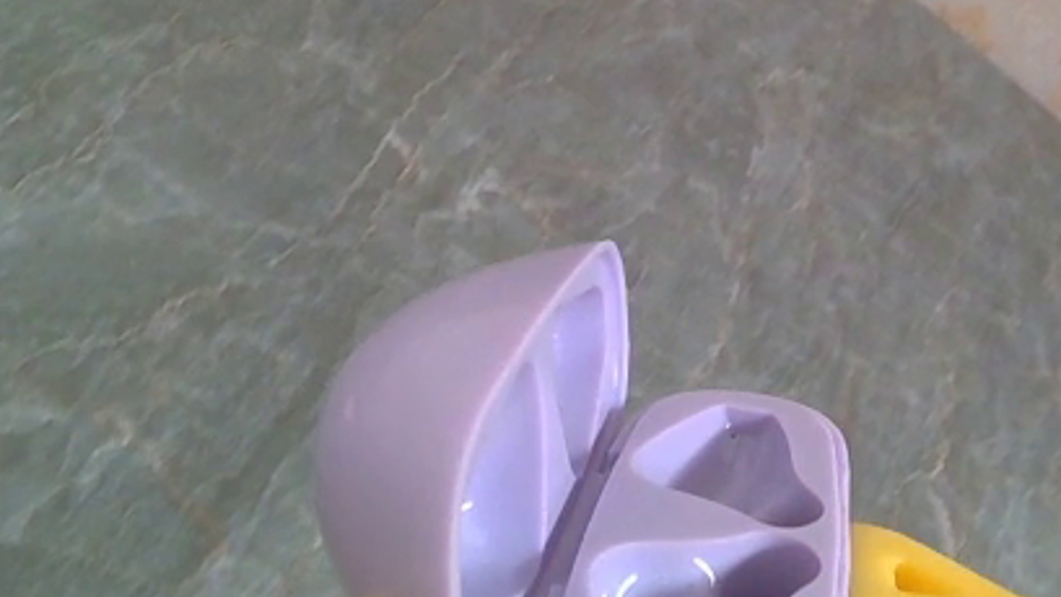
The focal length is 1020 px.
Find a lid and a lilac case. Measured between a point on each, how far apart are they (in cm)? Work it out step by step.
Lid: at (470, 408), depth ≈ 6.2 cm
Lilac case: at (655, 556), depth ≈ 7.2 cm
Difference across the image ≈ 1.6 cm
Depth difference = 7.2 - 6.2 = 1.0 cm
Straight-line distance = √(difference across the image² + depth difference²) = √(1.6² + 1.0²) = 1.9 cm
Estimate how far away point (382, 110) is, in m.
0.325
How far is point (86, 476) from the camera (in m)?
0.212
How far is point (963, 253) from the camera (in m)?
0.432
